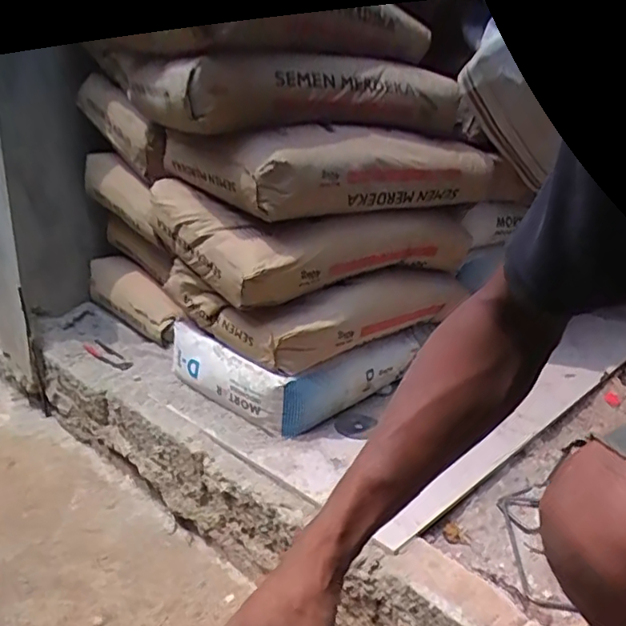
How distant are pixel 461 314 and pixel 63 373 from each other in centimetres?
119.0

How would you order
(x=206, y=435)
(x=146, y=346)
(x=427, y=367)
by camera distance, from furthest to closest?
(x=146, y=346) > (x=206, y=435) > (x=427, y=367)

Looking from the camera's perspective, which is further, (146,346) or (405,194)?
(146,346)

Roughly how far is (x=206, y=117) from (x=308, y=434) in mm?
555

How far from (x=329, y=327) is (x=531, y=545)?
17.57 inches

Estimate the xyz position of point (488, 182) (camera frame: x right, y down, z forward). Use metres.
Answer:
(0.376, -0.280, 1.235)

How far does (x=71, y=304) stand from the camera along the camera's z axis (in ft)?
5.088

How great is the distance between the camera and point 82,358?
138.8cm

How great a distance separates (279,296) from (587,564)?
2.314 ft

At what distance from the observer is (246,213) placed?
1010mm

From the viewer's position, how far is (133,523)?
111.9 cm

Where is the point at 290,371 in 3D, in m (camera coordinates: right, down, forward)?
(-0.037, 0.098, 0.960)

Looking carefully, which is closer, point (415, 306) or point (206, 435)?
point (206, 435)

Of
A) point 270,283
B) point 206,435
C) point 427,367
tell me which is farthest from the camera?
point 206,435

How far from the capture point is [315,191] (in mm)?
946

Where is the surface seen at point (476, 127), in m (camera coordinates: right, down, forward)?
(0.365, -0.413, 1.286)

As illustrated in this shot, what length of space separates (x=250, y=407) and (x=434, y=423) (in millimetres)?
609

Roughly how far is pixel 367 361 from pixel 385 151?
38.7cm

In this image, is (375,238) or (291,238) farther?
(375,238)

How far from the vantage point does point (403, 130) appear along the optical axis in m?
1.095

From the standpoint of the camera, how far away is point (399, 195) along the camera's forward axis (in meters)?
1.067

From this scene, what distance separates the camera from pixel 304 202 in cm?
94.1

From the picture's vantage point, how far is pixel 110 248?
1.494 metres
